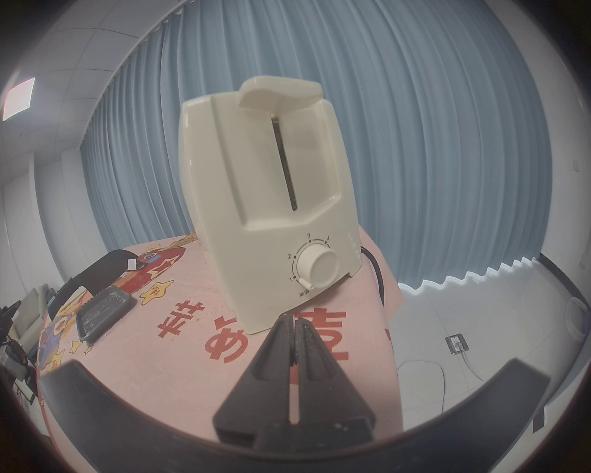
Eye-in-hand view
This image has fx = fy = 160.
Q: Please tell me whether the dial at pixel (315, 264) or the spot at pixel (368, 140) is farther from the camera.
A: The spot at pixel (368, 140).
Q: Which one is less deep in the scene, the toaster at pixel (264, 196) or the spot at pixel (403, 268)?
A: The toaster at pixel (264, 196).
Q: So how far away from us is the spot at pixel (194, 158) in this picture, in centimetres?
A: 6.9 cm.
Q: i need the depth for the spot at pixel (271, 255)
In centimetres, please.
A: 9.4 cm.
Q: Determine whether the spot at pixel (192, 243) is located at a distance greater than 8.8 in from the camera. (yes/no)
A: Yes.
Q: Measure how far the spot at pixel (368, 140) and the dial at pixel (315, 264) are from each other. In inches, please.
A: 33.5 in.
